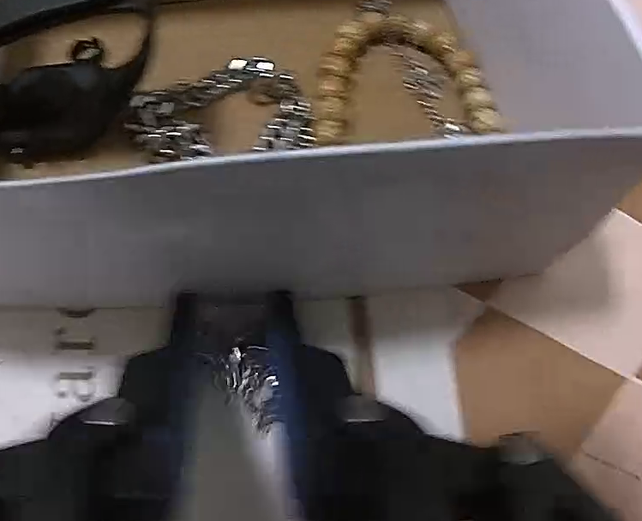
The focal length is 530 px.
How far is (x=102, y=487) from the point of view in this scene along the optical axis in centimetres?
6.9

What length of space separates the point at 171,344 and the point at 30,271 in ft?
0.120

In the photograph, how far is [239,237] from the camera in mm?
96

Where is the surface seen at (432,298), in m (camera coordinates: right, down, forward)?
(0.030, 0.011, 0.139)

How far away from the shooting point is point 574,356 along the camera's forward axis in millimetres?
135

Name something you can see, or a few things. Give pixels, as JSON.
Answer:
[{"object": "black watch", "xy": [54, 70]}, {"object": "silver chain", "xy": [249, 374]}, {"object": "wooden bead bracelet", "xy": [397, 79]}]

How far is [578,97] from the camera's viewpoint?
113 mm

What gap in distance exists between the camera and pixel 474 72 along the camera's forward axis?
0.523ft

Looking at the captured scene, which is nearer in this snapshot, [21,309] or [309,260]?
[309,260]

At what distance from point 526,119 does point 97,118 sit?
124 mm

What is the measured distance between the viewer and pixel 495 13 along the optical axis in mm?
141

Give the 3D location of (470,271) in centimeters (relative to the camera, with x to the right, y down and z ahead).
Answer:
(3.8, 0.4, 13.0)

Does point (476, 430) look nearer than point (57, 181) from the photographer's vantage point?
No

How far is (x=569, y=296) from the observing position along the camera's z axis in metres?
0.141

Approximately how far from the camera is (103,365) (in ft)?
0.417

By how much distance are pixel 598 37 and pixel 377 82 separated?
3.13 inches

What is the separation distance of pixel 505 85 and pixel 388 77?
39 millimetres

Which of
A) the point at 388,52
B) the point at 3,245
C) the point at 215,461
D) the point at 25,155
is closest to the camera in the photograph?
the point at 3,245
